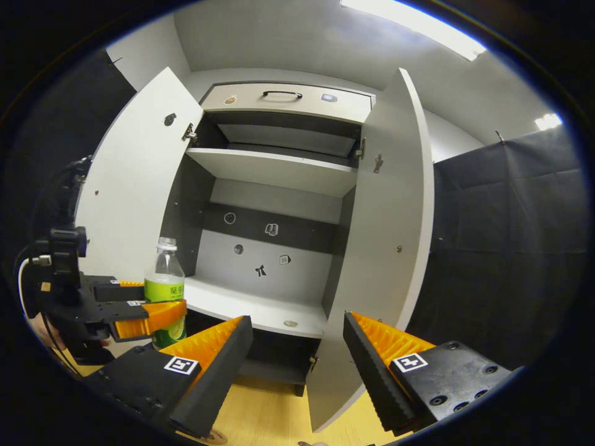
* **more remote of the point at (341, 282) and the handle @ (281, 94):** the handle @ (281, 94)
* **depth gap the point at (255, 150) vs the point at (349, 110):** 9.9 in
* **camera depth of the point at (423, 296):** 33.7 in
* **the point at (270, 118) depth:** 19.5 in
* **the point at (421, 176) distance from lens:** 6.8 in
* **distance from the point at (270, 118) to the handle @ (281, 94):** 3.8 in
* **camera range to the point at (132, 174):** 11.2 in
